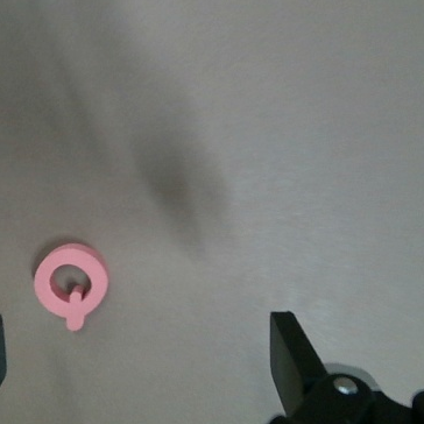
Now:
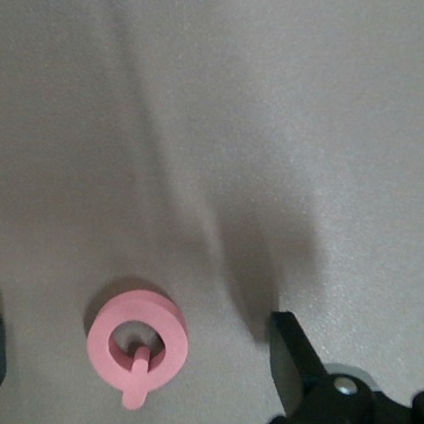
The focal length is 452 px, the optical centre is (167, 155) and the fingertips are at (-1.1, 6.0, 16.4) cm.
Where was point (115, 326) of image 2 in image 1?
[53, 270]
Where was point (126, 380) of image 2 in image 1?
[66, 309]
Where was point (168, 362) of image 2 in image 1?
[95, 291]
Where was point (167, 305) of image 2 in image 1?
[90, 250]
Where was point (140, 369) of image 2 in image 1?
[75, 300]
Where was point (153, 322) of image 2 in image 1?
[80, 264]
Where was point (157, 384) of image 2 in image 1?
[90, 309]
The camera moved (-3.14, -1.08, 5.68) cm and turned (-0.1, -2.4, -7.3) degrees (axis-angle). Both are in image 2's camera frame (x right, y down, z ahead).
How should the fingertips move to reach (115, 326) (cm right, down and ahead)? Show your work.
In image 1: (53, 270)
Lens distortion: small
Without the rotation = (53, 270) rotated by (0.1, 2.4, 7.3) degrees = (60, 254)
Parallax in y = 254 − 326 = -72 px
Pixels from centre = 254 − 155 = 99 px
Depth = (focal length × move down − pixels from centre × move ahead) / parallax = (452 × (-1.08) − 99 × 5.68) / (-72) = (-488.16 − 562.32) / (-72) = -1050.48 / (-72) = 14.6 cm
Right of the camera = (x − centre x) × depth / focal length = (115 − 167) × 14.6 / 452 = -1.7 cm
Down from the camera = (y − centre y) × depth / focal length = (326 − 155) × 14.6 / 452 = 5.5 cm
From the fingertips = (right, down, depth) − fingertips = (-1.7, 5.5, 14.6) − (-1.1, 6.0, 16.4) = (-0.6, -0.5, -1.8) cm
Between the fingers? yes
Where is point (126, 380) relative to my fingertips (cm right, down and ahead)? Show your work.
In image 1: (66, 309)
Lens distortion: small
Without the rotation = (66, 309) rotated by (0.1, 2.4, 7.3) degrees = (67, 294)
Parallax in y = 294 − 380 = -86 px
Pixels from centre = 294 − 155 = 139 px
Depth = (focal length × move down − pixels from centre × move ahead) / parallax = (452 × (-1.08) − 139 × 5.68) / (-86) = (-488.16 − 789.52) / (-86) = -1277.68 / (-86) = 14.9 cm
Right of the camera = (x − centre x) × depth / focal length = (126 − 167) × 14.9 / 452 = -1.4 cm
Down from the camera = (y − centre y) × depth / focal length = (380 − 155) × 14.9 / 452 = 7.4 cm
From the fingertips = (right, down, depth) − fingertips = (-1.4, 7.4, 14.9) − (-1.1, 6.0, 16.4) = (-0.3, 1.4, -1.5) cm
Between the fingers? maybe
